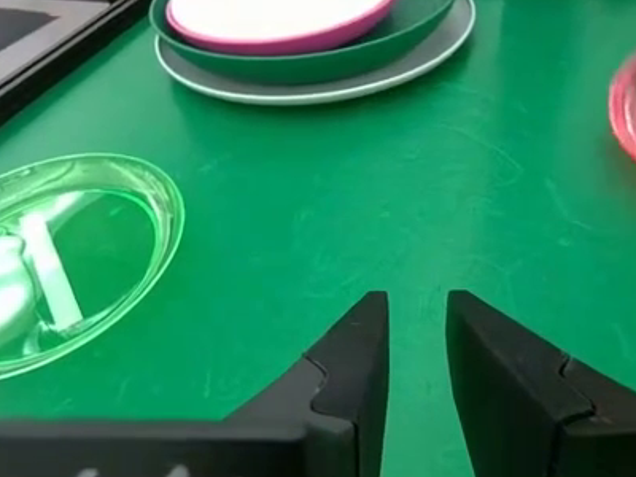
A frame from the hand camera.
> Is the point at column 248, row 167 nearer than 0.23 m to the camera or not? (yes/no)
no
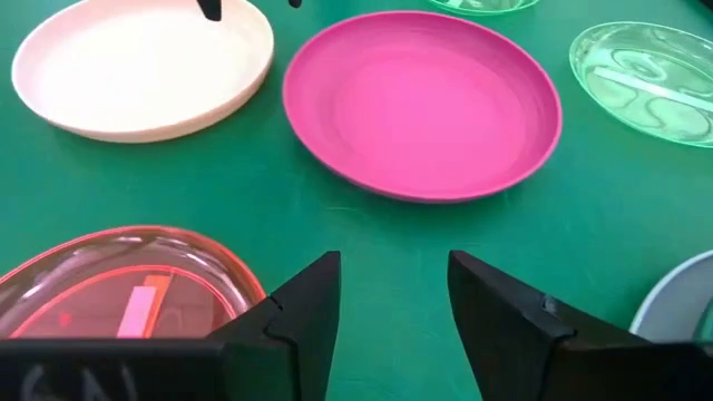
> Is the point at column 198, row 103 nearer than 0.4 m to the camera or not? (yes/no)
yes
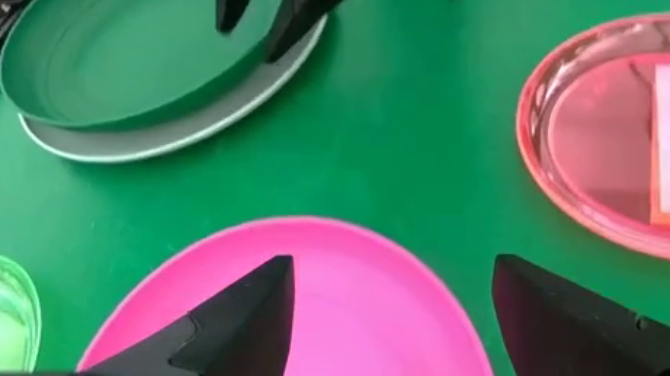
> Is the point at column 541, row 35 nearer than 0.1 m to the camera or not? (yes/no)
no
